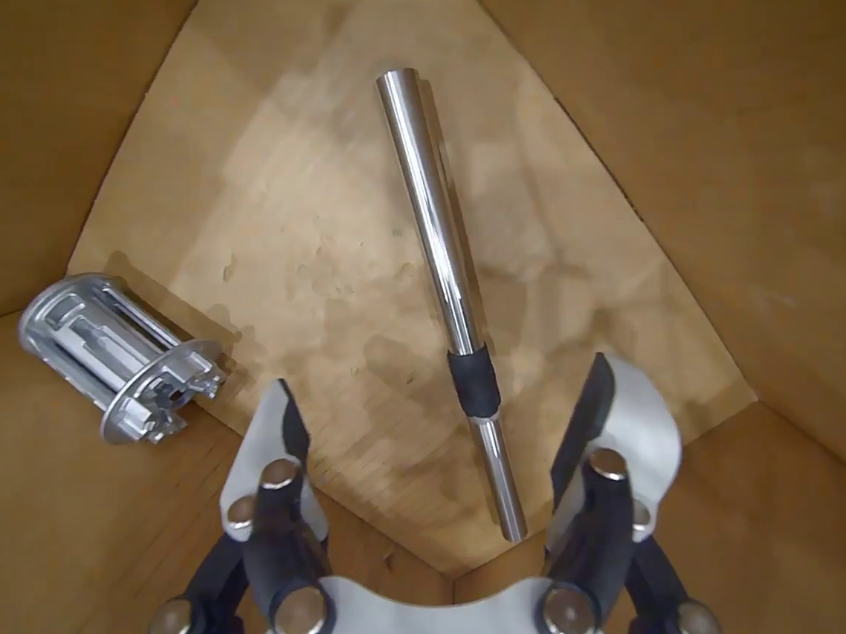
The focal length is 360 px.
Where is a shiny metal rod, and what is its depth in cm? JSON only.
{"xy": [433, 221], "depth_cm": 15.2}
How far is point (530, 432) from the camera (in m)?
0.205
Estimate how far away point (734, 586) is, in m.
0.137
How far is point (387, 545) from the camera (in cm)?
23.0
